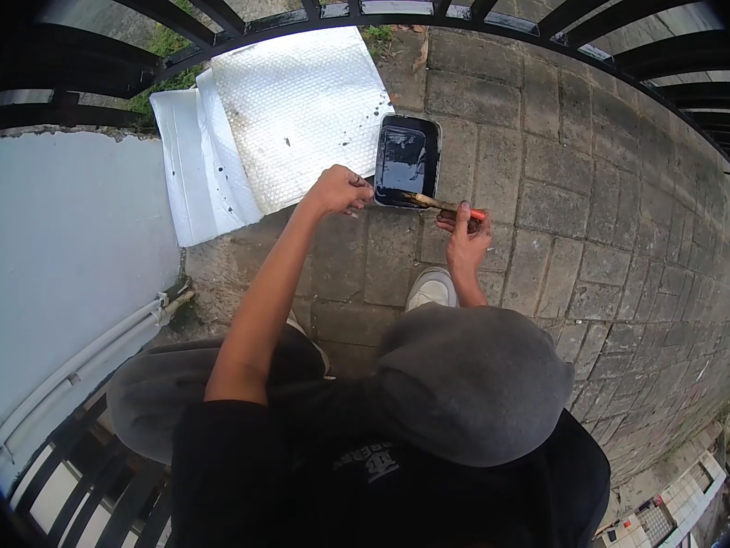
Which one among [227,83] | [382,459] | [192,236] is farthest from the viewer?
[192,236]

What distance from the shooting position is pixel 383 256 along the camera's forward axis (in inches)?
22.76

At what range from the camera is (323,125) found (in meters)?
0.491

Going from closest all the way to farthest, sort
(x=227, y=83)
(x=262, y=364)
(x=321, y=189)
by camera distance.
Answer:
(x=262, y=364) < (x=321, y=189) < (x=227, y=83)

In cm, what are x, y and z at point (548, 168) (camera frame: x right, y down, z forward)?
(39.9, -23.5, 48.9)

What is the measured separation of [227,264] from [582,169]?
0.874 m

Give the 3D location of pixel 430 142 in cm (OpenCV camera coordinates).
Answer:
(12.8, -26.2, 50.4)

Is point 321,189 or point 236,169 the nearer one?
point 321,189

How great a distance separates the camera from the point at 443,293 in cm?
54.5

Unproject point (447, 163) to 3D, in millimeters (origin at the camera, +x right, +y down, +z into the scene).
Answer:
(164, -223, 518)

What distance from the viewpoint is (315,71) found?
1.489 ft

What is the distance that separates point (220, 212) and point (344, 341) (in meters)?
0.417

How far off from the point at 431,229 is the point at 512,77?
40.3 centimetres

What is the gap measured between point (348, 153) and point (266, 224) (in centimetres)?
23.9

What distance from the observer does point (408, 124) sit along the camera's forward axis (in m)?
0.488

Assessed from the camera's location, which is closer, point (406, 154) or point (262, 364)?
point (262, 364)

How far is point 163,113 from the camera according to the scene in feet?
1.361

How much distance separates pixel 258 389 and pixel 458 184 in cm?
50.2

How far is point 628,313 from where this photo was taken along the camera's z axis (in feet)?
1.860

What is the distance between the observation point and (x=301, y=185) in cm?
50.6

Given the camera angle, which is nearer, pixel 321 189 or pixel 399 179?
pixel 321 189

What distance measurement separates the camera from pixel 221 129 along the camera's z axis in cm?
46.6

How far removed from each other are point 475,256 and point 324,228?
0.316 m
